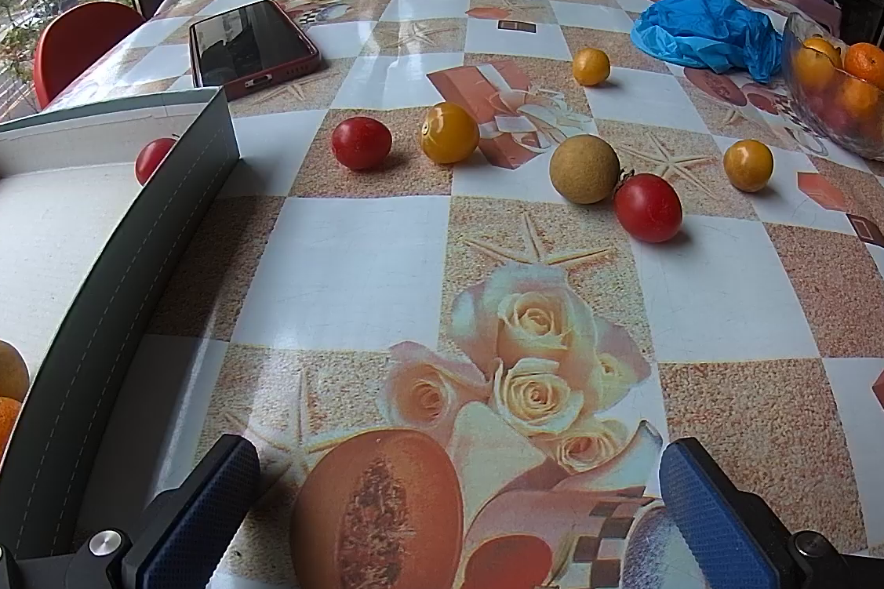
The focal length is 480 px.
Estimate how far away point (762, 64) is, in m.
0.250
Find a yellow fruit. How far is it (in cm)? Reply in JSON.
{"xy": [591, 67], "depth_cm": 22.1}
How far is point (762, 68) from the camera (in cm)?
25.0
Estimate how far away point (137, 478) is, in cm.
10.3
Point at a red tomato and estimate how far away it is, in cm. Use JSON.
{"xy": [648, 205], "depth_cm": 14.6}
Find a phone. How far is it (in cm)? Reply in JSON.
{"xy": [251, 46], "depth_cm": 25.2}
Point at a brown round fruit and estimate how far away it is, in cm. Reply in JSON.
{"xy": [582, 163], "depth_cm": 15.4}
